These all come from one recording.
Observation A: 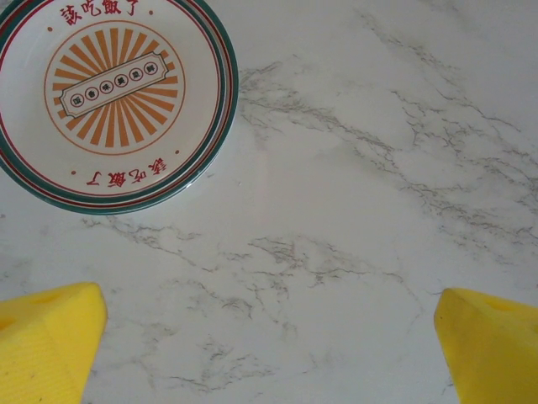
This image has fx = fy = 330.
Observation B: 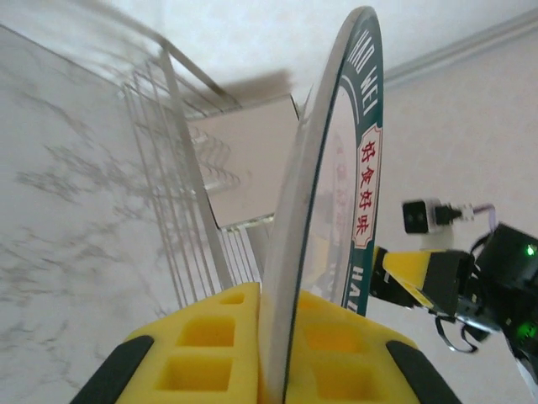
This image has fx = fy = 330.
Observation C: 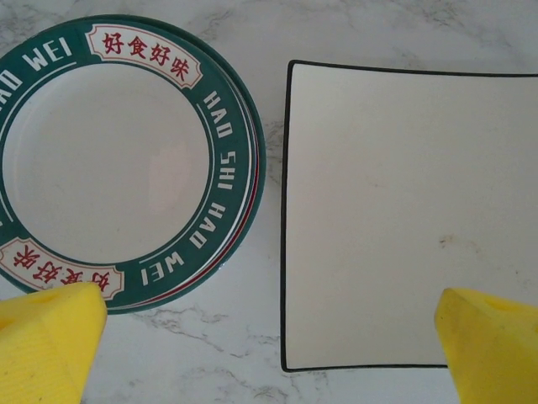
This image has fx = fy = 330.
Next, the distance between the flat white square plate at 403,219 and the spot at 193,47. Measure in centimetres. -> 19 cm
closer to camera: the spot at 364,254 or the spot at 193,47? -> The spot at 193,47
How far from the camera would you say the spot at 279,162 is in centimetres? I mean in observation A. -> 28 cm
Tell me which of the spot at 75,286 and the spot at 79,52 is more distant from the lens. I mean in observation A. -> The spot at 79,52
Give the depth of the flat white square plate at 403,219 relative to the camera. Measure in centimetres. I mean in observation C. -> 25 cm
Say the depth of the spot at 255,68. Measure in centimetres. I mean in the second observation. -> 57 cm
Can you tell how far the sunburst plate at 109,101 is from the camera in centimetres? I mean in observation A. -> 26 cm
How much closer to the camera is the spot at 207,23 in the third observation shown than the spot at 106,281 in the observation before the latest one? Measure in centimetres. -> 10 cm
